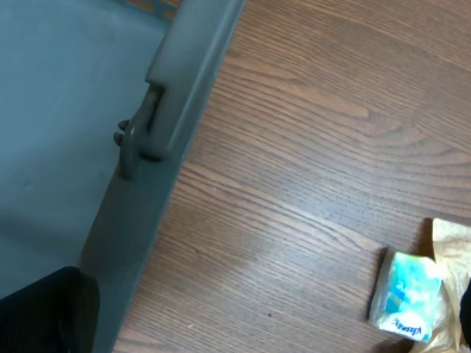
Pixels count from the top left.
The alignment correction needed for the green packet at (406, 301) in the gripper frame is 118 mm right and 200 mm down.
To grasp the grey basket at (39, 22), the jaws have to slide left.
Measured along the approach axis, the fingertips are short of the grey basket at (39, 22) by 325 mm.
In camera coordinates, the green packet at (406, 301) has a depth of 349 mm.
